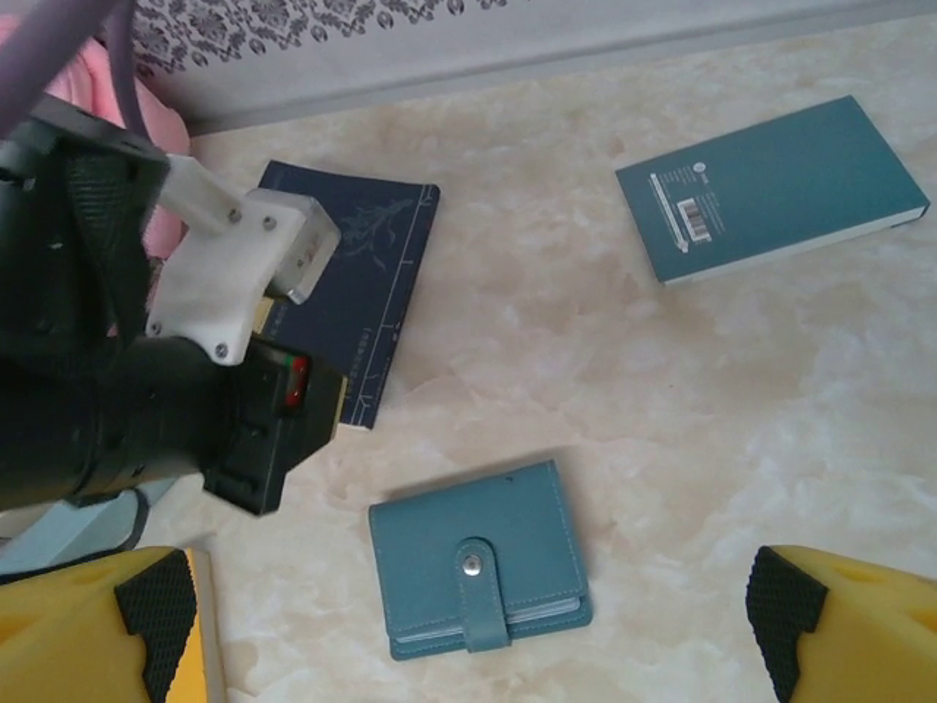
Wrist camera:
To approach the teal book at 808,179 from the side facing the navy book at 349,322, do I come in from the right or left, in the camera view?
left
Starting at the teal book at 808,179 and applying the offset to the navy book at 349,322 twice, on which side of the navy book at 349,322 do you land, right or left?
left
